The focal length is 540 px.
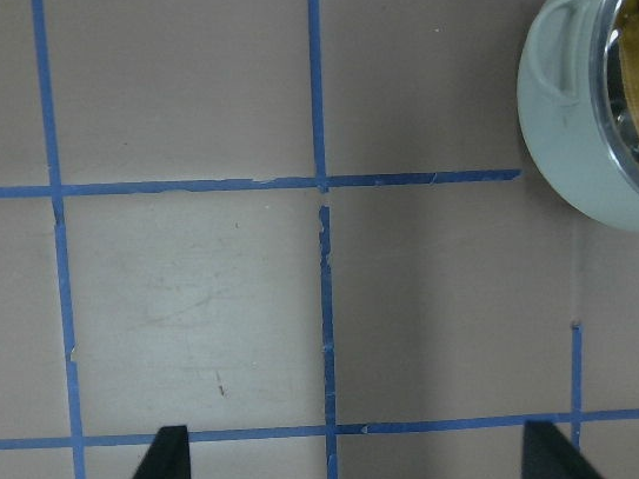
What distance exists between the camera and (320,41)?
484 mm

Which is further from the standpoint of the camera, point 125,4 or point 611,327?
point 611,327

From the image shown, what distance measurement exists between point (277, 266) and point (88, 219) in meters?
0.175

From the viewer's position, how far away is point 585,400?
0.534 metres

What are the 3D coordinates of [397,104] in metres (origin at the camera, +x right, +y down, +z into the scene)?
(0.070, -0.123, 0.494)

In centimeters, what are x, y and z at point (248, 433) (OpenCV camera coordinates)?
(-6.7, 18.4, 51.6)

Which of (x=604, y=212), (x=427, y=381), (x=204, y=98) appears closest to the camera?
(x=604, y=212)

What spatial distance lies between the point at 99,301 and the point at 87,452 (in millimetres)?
145

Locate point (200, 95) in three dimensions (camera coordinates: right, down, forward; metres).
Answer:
(-0.106, -0.128, 0.482)

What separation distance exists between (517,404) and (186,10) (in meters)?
0.477

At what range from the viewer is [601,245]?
52.0 centimetres

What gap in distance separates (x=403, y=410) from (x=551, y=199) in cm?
24.3

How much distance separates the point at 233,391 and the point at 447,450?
215 millimetres

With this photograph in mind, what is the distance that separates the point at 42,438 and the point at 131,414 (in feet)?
0.280

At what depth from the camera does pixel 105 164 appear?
483mm

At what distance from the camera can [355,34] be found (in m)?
0.485

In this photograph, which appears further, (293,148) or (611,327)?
(611,327)

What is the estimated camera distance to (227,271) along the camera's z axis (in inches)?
19.68

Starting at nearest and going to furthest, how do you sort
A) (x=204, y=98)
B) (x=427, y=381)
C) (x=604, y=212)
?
(x=604, y=212)
(x=204, y=98)
(x=427, y=381)

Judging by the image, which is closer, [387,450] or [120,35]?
[120,35]

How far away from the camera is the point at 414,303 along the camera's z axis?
1.686 ft

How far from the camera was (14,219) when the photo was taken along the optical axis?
0.483 m

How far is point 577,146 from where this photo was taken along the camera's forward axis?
1.366ft
